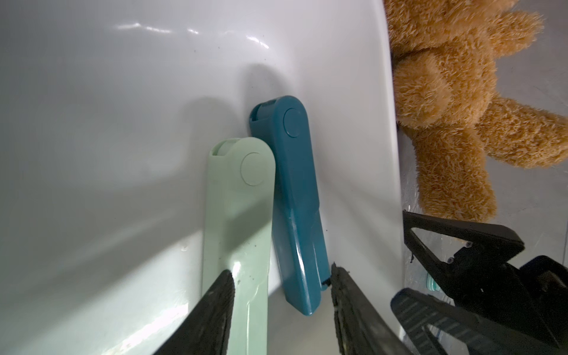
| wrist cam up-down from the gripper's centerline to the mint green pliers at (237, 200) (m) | up: 0.03 |
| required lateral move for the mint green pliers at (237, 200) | left |
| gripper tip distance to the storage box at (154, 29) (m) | 0.12 |
